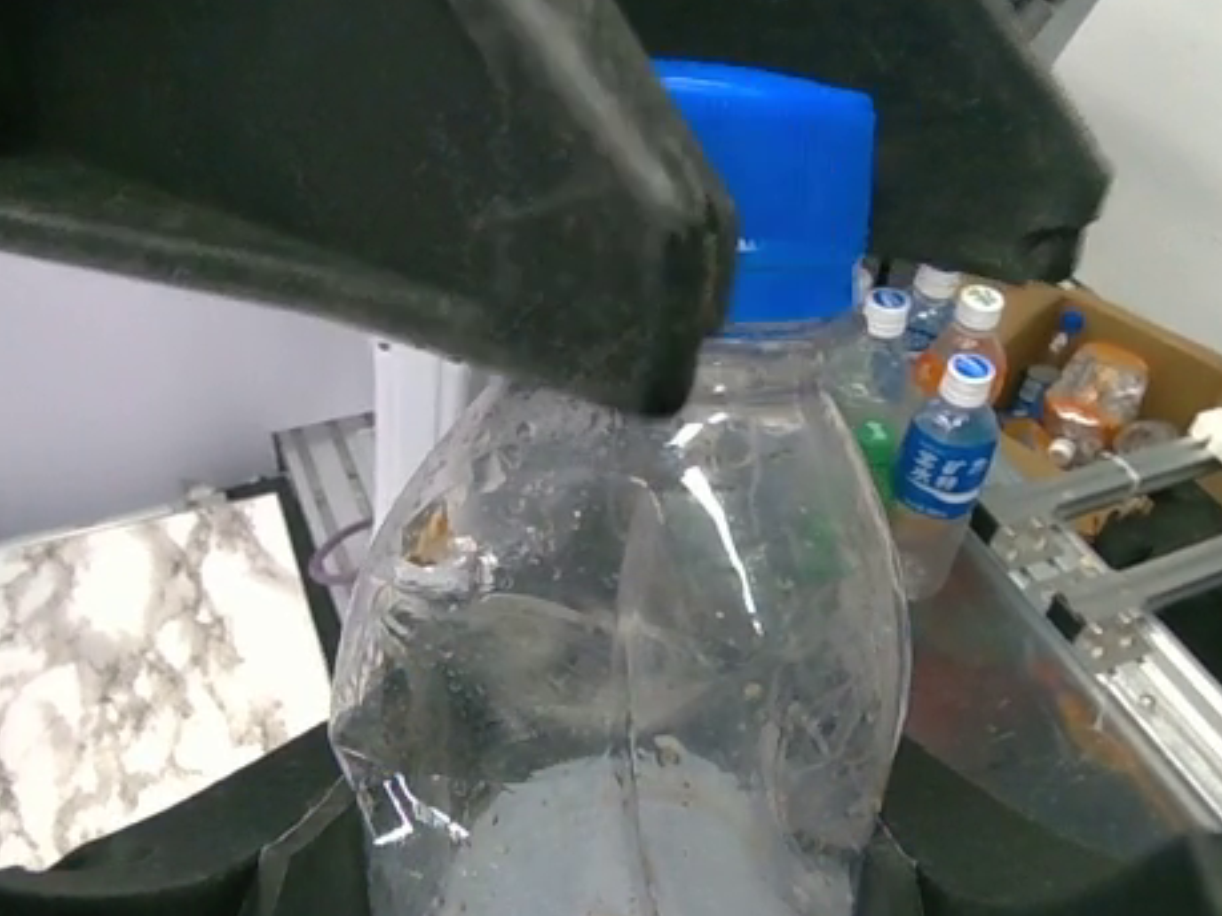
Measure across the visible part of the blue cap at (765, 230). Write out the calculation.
True size ~ 1.7 cm
Edges: (765, 73), (765, 320)
Apparent size = 320 - 73 = 247 px
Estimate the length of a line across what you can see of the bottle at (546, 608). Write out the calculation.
True size ~ 5.0 cm
Edges: (352, 608), (906, 608)
Apparent size = 906 - 352 = 554 px
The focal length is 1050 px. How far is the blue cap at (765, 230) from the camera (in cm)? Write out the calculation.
Depth = focal length * true size / apparent size = 1050 * 1.7 / 247 = 7.2 cm
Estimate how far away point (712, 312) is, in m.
0.062
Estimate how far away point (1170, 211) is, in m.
2.411
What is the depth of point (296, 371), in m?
0.825
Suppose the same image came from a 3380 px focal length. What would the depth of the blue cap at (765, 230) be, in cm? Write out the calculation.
Depth = focal length * true size / apparent size = 3380 * 1.7 / 247 = 23.3 cm
